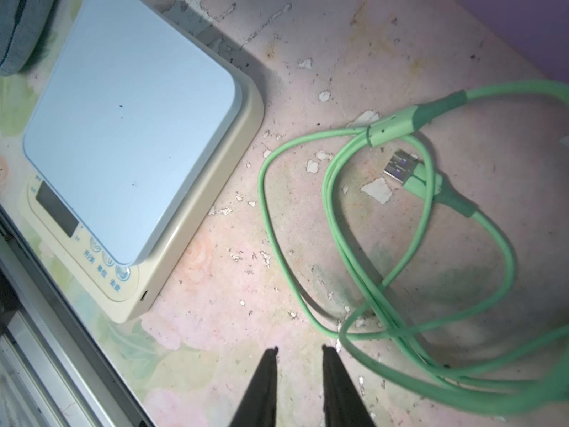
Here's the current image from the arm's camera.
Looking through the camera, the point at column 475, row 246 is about 12.4 centimetres away.
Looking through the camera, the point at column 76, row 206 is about 16.2 centimetres away.
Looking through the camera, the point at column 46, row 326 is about 21.7 centimetres away.
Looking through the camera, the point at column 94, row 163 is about 15.9 centimetres away.
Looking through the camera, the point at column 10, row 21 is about 19.4 centimetres away.
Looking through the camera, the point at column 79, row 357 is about 21.3 centimetres away.
